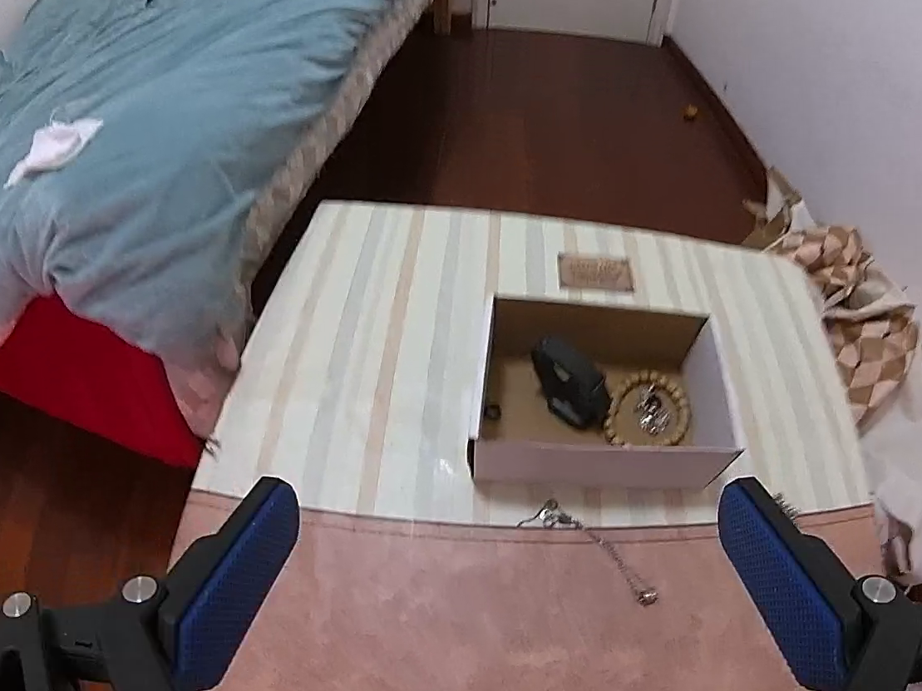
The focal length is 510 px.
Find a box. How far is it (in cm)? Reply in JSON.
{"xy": [523, 448], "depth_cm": 30.9}
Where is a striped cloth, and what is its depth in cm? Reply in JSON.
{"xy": [352, 399], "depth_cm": 39.6}
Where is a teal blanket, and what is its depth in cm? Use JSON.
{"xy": [213, 42], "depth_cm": 57.4}
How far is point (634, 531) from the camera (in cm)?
34.2
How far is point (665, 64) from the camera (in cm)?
203.6
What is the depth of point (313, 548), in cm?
31.8
